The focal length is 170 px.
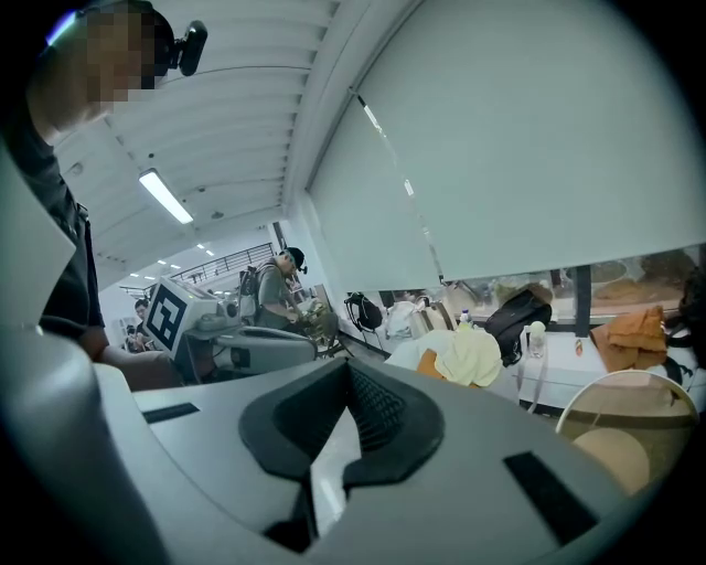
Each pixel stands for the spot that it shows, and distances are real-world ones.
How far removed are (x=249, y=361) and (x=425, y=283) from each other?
4.282 feet

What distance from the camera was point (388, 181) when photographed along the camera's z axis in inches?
47.35

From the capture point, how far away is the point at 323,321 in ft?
6.361

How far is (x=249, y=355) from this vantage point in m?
0.148

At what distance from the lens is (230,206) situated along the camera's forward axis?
8.160 feet

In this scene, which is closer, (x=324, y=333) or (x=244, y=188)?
(x=324, y=333)

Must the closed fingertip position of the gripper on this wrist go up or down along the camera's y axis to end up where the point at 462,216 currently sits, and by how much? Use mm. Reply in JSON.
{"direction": "up", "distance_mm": 401}

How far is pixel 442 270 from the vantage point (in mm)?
1081

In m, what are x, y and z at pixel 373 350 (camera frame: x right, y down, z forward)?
(0.298, 0.939, 2.024)

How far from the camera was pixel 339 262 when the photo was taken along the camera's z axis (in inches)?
97.87

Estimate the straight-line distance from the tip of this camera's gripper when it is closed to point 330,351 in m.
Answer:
1.695

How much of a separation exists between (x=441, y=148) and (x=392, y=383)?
117.4 centimetres

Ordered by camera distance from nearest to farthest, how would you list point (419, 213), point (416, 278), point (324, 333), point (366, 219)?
point (419, 213) → point (416, 278) → point (366, 219) → point (324, 333)

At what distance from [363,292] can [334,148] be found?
1806mm

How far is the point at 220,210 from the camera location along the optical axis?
2.414 m

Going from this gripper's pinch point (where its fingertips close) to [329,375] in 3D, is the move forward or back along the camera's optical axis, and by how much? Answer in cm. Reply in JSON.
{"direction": "back", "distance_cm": 1.8}

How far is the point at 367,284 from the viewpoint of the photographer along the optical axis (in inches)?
78.74

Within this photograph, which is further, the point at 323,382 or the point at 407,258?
the point at 407,258

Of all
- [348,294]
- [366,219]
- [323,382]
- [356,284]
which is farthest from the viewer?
[348,294]

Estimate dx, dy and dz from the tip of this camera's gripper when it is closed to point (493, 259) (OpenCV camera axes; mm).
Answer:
(798, -147, 647)

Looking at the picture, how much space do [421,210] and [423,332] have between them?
0.867 meters

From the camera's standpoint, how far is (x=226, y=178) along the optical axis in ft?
6.039

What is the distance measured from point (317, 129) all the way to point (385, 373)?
87.07 inches

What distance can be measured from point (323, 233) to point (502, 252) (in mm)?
2349

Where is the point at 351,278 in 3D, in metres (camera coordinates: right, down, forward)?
(0.017, 0.023, 2.332)

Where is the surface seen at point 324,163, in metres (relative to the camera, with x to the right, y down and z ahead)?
(-0.320, -1.436, 1.877)

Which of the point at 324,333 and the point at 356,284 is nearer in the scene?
the point at 324,333
